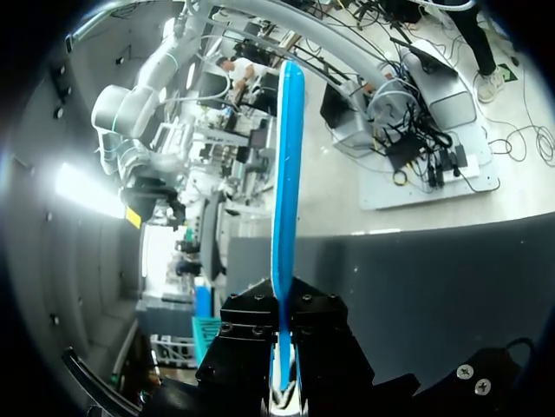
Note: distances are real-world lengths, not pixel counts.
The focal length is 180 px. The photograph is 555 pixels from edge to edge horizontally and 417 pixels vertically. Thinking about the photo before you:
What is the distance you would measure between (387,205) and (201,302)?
1.573 meters

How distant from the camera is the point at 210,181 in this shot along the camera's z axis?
416.3 centimetres

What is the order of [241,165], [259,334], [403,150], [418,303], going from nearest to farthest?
[259,334]
[418,303]
[403,150]
[241,165]

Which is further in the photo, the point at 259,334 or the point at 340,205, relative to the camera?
the point at 340,205

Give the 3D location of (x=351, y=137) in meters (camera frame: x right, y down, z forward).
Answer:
(0.348, -0.378, 0.819)

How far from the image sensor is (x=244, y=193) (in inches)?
122.44

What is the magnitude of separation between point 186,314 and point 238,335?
1967 millimetres

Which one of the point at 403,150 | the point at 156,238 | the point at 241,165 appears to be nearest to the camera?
the point at 403,150

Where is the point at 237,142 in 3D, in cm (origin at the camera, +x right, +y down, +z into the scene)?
(-54.2, -85.6, 204.6)

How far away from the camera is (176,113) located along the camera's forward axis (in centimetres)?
419.4

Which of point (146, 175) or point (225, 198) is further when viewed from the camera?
point (225, 198)

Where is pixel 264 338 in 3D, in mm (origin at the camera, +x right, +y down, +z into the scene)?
(-7, 54, 65)

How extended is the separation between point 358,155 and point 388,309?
0.965 m

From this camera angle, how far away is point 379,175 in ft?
2.886

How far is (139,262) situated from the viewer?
13.496 ft

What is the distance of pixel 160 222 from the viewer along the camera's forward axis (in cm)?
136.0

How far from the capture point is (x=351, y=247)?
22.3cm

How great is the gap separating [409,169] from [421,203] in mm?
174

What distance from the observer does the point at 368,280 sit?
0.617 feet

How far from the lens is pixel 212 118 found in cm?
243.3

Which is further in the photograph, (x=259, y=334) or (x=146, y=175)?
(x=146, y=175)

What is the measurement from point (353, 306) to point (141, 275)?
238.00 inches

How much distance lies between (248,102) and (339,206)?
1665 millimetres
